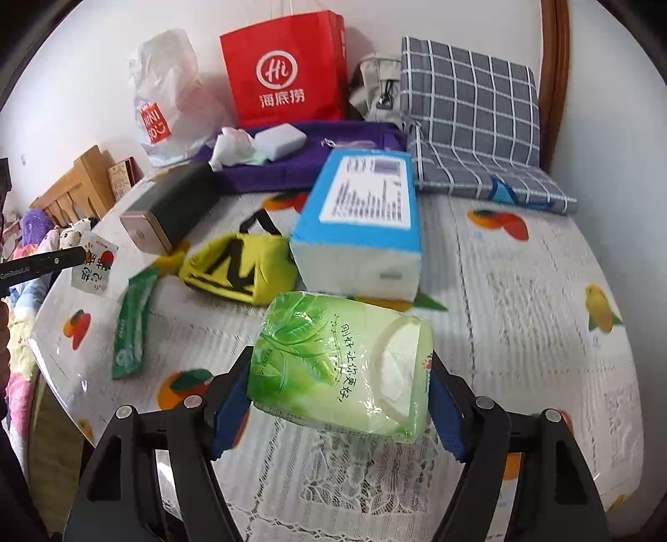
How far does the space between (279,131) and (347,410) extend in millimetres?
427

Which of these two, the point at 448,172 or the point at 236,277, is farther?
the point at 448,172

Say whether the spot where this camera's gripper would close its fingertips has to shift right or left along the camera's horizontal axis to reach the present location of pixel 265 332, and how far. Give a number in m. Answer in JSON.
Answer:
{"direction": "left", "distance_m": 0.032}

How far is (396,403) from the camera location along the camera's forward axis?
82mm

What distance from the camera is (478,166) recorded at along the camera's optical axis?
1.033 feet

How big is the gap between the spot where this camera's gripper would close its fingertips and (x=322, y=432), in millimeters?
58

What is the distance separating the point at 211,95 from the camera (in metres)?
0.40

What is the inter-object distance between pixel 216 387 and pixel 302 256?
11.5 cm

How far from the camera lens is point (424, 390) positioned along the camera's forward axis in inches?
3.37

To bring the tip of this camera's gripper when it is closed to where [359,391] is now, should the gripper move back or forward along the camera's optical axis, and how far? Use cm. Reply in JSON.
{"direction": "back", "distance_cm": 4.4}

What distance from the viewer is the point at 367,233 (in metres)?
0.17

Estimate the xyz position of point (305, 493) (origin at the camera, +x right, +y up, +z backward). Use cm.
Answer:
(-2.0, -12.5, -11.5)

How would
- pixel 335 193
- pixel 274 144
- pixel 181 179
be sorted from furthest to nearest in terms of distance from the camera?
pixel 274 144 > pixel 181 179 > pixel 335 193

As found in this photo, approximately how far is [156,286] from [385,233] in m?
0.24

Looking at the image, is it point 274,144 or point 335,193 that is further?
point 274,144

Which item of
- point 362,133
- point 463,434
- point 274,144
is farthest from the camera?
point 362,133

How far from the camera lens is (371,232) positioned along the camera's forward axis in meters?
0.17

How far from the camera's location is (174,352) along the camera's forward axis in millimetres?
179

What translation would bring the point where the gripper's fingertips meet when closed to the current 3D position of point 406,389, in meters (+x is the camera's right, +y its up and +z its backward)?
(0.023, -0.001, 0.045)

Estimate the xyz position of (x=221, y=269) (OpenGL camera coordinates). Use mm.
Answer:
(-106, 13, -213)

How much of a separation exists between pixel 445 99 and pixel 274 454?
1.606ft

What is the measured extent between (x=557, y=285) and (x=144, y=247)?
1.592 feet

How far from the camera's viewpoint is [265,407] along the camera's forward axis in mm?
89

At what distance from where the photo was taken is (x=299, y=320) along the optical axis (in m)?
0.10

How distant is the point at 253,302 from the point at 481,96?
46.5 cm

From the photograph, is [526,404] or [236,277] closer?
[526,404]

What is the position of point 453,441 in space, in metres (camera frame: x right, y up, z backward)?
(0.036, -0.050, -0.064)
